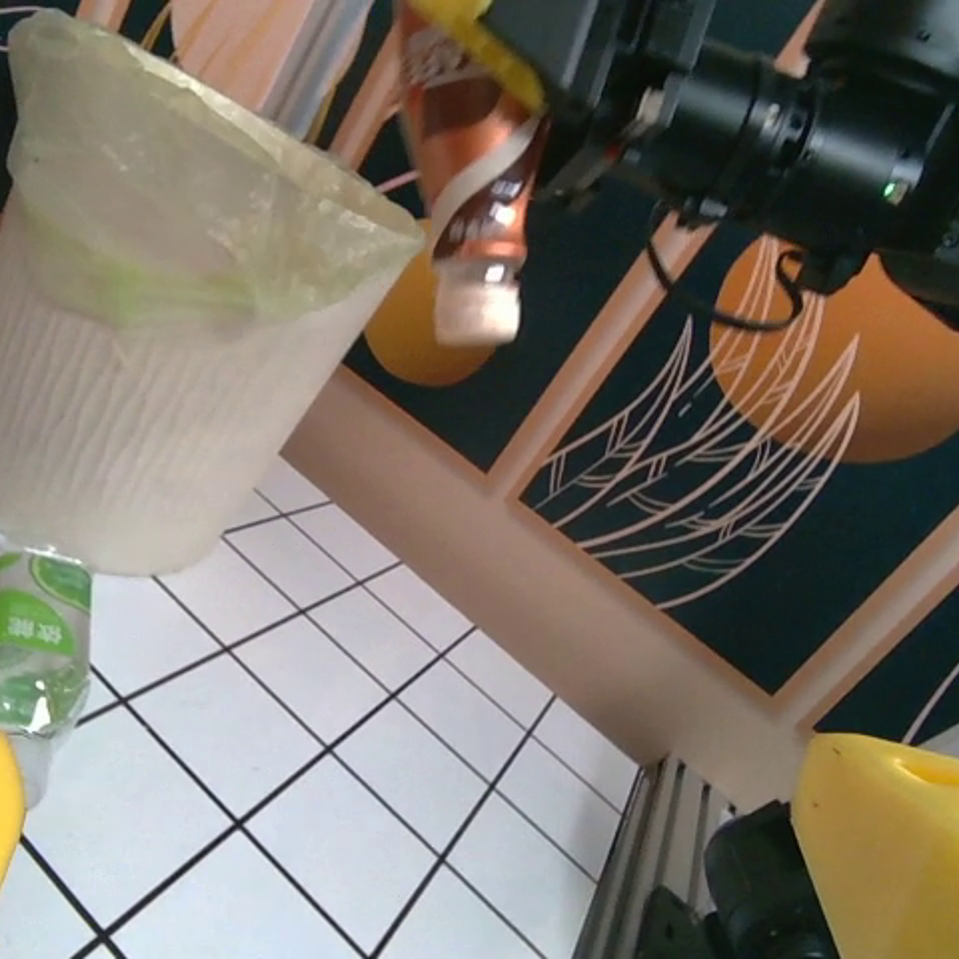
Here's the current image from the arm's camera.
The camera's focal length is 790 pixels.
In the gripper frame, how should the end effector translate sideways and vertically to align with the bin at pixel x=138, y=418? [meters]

0.155 meters to the left, 0.100 meters down

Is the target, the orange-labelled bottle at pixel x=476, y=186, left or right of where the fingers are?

right

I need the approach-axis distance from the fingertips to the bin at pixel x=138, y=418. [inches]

14.4 inches

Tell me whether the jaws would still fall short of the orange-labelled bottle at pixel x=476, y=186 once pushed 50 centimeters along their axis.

no

